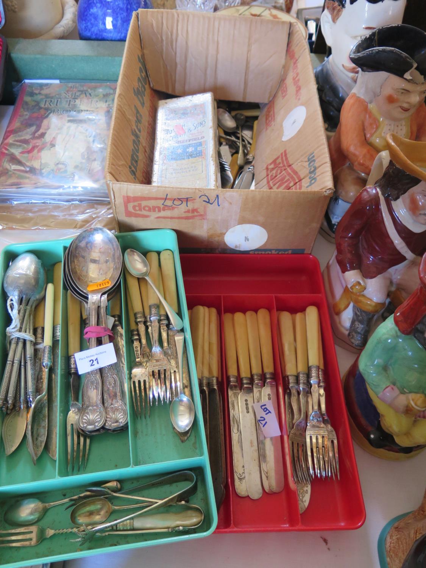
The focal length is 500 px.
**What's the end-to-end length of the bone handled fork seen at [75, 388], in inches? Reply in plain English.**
I'd put the bone handled fork seen at [75, 388] at 6.8 inches.

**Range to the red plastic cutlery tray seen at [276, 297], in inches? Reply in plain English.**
Its depth is about 22.8 inches.

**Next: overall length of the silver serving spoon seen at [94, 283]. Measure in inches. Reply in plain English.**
close to 8.5 inches

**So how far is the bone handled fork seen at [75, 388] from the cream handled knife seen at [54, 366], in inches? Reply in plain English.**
Roughly 1.3 inches.

